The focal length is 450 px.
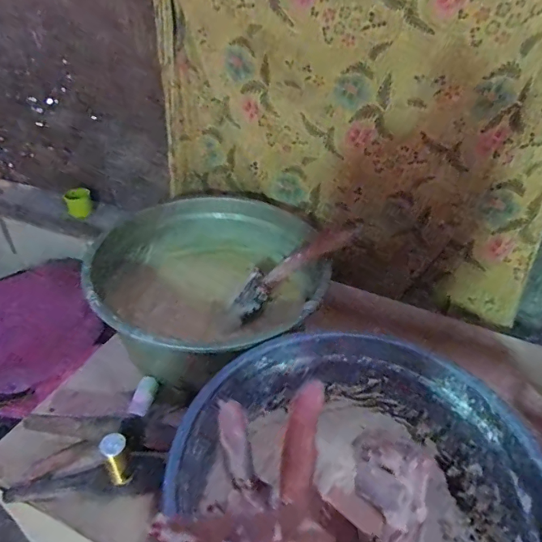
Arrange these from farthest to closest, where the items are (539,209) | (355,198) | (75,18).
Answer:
(75,18)
(355,198)
(539,209)

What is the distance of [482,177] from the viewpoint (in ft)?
2.72

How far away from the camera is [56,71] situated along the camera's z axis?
50.62 inches

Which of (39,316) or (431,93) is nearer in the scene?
(431,93)

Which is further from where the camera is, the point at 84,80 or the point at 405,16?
the point at 84,80

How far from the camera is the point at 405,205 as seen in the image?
35.66 inches

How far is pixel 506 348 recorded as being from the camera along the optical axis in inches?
34.01

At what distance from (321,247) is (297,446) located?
0.59 metres

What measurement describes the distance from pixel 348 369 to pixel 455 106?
474 millimetres

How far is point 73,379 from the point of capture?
2.615ft

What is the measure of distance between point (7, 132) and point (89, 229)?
1.481 feet

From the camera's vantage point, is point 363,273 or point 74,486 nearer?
point 74,486

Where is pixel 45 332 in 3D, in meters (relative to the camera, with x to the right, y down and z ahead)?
(-0.585, 0.161, 1.175)

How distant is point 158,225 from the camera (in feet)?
3.06

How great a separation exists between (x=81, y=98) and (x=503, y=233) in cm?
117.0

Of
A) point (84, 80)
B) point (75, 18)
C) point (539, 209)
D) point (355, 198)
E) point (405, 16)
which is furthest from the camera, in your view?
point (84, 80)

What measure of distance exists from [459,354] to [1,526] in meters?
1.64

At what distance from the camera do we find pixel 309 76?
84.5 centimetres

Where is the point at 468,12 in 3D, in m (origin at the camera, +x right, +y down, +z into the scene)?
(0.295, -0.387, 0.686)

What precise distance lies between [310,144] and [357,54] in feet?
0.64

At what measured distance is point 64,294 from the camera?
4.085 feet

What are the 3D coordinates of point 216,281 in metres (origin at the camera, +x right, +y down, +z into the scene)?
(-0.115, 0.022, 0.961)

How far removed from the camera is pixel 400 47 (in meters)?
0.75
